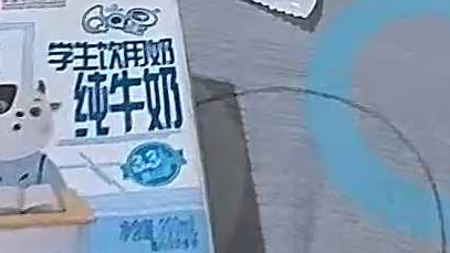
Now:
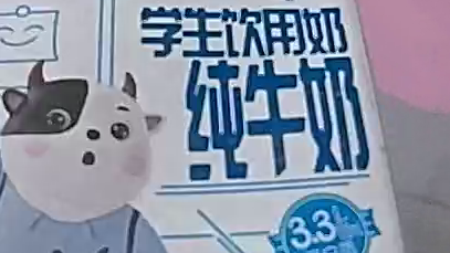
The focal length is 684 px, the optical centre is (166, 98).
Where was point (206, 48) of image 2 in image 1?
moved
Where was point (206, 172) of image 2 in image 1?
moved
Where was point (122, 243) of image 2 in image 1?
moved
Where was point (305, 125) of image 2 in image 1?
moved
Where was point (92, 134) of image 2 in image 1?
moved
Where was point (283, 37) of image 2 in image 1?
moved
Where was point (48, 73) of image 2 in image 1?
moved
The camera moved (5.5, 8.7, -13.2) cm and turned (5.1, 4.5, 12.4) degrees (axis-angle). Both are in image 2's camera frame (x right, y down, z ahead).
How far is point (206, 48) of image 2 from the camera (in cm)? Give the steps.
Match in image 1: it moved, so can't triangulate
Estimated depth ≈ 9.5 cm
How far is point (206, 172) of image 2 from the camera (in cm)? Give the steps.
Match in image 1: it moved, so can't triangulate
Estimated depth ≈ 8.5 cm
